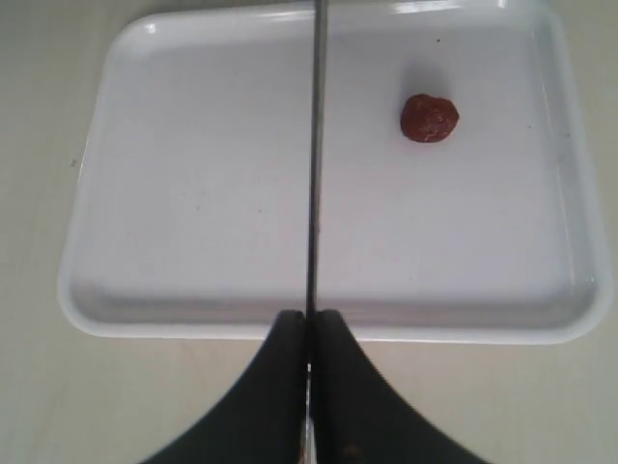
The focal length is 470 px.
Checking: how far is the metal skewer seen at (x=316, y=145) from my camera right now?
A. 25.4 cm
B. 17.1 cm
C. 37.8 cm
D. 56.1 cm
A. 25.4 cm
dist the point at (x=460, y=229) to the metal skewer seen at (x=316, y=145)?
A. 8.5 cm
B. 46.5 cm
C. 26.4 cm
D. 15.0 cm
A. 8.5 cm
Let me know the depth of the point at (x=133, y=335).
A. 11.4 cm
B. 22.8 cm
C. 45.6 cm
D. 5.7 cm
B. 22.8 cm
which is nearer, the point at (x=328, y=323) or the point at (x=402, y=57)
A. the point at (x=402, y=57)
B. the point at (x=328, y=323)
B. the point at (x=328, y=323)
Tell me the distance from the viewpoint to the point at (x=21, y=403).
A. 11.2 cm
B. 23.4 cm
B. 23.4 cm
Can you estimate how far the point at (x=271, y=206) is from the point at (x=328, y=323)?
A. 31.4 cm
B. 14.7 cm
B. 14.7 cm
